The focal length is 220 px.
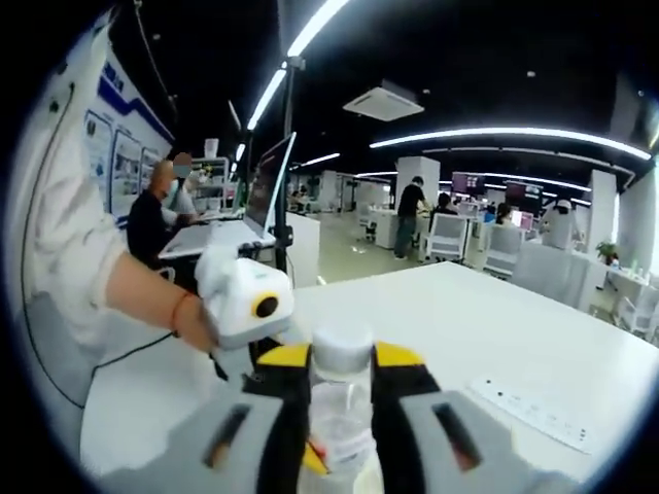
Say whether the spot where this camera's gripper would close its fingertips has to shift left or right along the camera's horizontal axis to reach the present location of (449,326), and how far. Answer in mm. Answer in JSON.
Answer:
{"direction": "right", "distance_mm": 227}

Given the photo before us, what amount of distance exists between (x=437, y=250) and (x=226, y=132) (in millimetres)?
4916

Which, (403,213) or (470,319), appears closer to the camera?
(470,319)

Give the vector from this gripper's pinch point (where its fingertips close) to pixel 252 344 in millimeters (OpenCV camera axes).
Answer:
(-92, 32, 48)

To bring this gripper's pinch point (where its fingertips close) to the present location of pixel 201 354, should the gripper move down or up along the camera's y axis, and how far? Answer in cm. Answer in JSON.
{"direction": "down", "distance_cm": 11.8}

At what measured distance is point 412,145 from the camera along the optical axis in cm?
519.2

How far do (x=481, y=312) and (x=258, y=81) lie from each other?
3459 mm

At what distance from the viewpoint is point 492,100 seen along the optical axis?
6.304 ft

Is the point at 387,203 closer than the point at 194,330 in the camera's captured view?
No

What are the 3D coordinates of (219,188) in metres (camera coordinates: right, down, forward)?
(-2.649, -1.349, 4.121)

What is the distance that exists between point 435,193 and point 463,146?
154.2cm

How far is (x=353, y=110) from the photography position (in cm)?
291.0

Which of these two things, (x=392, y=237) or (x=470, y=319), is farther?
(x=392, y=237)

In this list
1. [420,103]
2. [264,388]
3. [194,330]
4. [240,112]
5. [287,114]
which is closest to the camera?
[264,388]

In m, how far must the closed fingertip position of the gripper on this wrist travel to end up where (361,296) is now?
0.424

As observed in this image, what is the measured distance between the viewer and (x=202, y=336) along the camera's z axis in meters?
0.170

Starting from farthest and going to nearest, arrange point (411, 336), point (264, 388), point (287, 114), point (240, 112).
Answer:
point (240, 112), point (287, 114), point (411, 336), point (264, 388)

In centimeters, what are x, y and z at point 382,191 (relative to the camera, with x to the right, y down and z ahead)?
(114.4, -154.8, 556.7)

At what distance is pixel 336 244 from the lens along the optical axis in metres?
4.382

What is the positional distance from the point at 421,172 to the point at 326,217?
2824mm

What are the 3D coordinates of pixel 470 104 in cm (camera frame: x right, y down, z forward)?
(199.4, -222.8, 229.4)

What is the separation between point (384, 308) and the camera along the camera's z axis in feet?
1.603

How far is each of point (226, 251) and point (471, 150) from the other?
20.107ft

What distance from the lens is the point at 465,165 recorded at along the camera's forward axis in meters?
4.919

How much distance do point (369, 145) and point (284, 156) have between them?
5.416m

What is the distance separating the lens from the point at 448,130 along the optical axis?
132.80 inches

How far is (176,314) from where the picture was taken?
18.7cm
